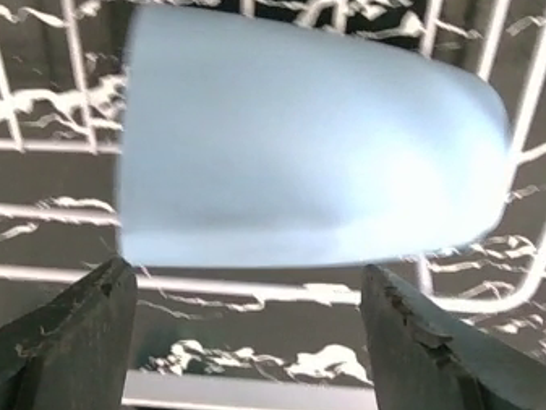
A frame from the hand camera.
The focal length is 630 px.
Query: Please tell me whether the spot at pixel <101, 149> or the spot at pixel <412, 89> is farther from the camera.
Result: the spot at pixel <101, 149>
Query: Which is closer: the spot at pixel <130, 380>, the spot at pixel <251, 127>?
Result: the spot at pixel <251, 127>
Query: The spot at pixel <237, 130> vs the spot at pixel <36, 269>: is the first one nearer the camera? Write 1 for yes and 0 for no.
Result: 1
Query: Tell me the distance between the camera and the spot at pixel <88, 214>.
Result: 0.291 m
